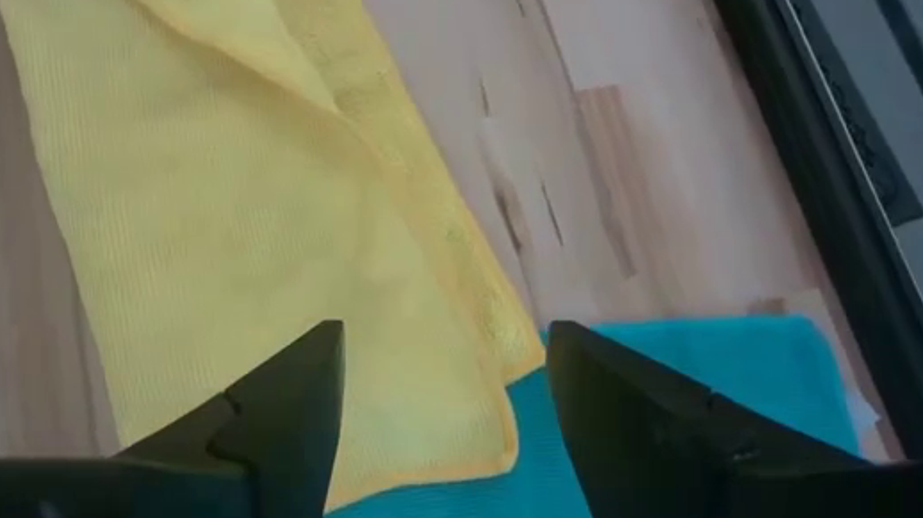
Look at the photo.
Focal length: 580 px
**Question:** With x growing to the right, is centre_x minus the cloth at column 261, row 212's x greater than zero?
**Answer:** yes

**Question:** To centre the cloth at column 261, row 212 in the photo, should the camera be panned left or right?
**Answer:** left

